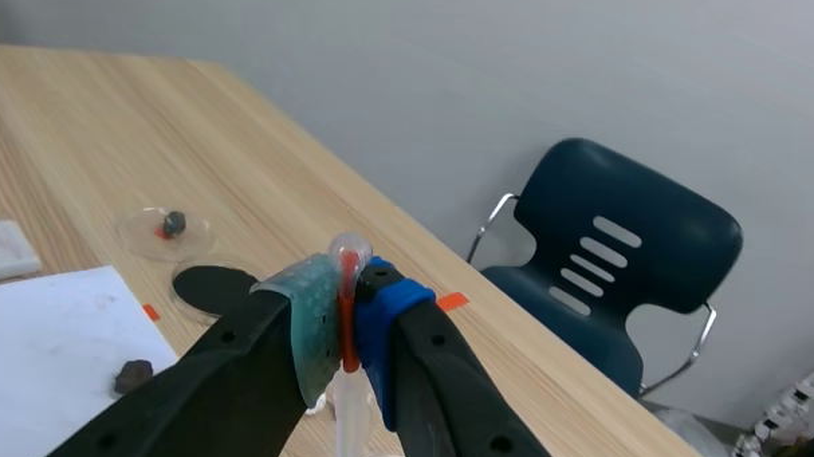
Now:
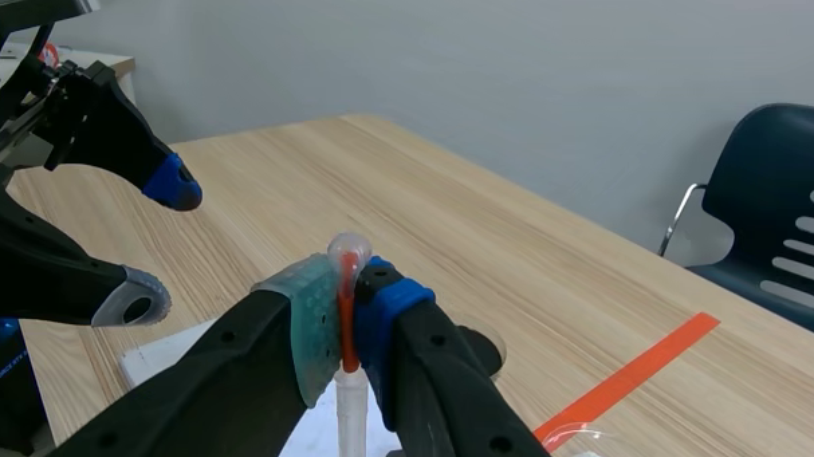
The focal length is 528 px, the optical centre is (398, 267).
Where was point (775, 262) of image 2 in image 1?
[563, 272]
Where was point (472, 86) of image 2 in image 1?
[332, 62]
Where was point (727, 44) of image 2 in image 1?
[552, 79]
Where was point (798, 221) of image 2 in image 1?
[582, 240]
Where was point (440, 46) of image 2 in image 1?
[306, 15]
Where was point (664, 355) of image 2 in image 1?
hidden
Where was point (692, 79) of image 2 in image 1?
[521, 102]
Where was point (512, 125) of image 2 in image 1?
[364, 108]
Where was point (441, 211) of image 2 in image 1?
[259, 168]
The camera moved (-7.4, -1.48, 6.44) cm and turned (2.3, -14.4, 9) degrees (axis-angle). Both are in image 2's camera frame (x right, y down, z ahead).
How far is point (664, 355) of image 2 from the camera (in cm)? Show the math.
Match in image 1: hidden, so can't triangulate
Estimated depth ≈ 45.7 cm
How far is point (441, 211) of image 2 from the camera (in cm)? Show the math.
Match in image 1: (259, 168)
Lens distortion: small
Corrected for the turn = (259, 168) rotated by (-2.3, 14.4, -9) degrees = (383, 205)
Disparity in x = 383 - 441 = -58 px
Pixels from centre = 383 - 398 = -15 px
Depth = (focal length * move right - pixels from centre * move ahead) / disparity = (528 * (-7.4) - (-15) * 6.44) / (-58) = (-3907.2 - (-96.6)) / (-58) = -3810.6 / (-58) = 65.7 cm
